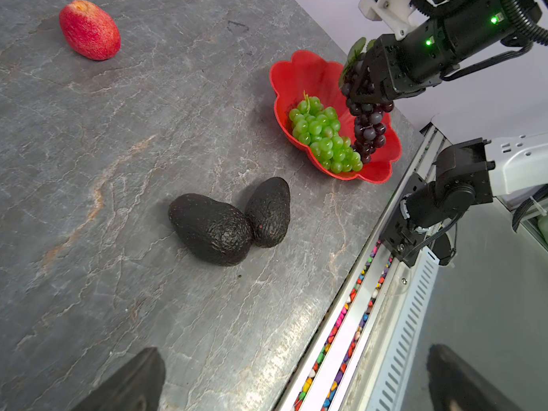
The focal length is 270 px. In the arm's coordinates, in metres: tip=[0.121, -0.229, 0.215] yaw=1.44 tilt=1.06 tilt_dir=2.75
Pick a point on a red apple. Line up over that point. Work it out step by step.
Red apple: at (90, 30)
Spot straight below the gripper: (194, 378)
Offset right in the image ≈ -0.177 m
Offset up in the image ≈ 0.319 m
Image right, in the arm's axes = (cos(yaw), sin(yaw)) = (cos(1.44), sin(1.44)) = (0.130, 0.991)
Image up, in the arm's axes = (-sin(yaw), cos(yaw)) = (-0.991, 0.130)
Move = offset right × image right + offset up × image up = -0.177 × (0.130, 0.991) + 0.319 × (-0.991, 0.130) = (-0.339, -0.134) m
New position = tip + move = (0.121, -0.229) + (-0.339, -0.134) = (-0.218, -0.363) m
Length of the move = √((-0.339)² + (-0.134)²) = 0.365 m
Already lined up (within 0.02 m)? 0.365 ≥ 0.02, so no
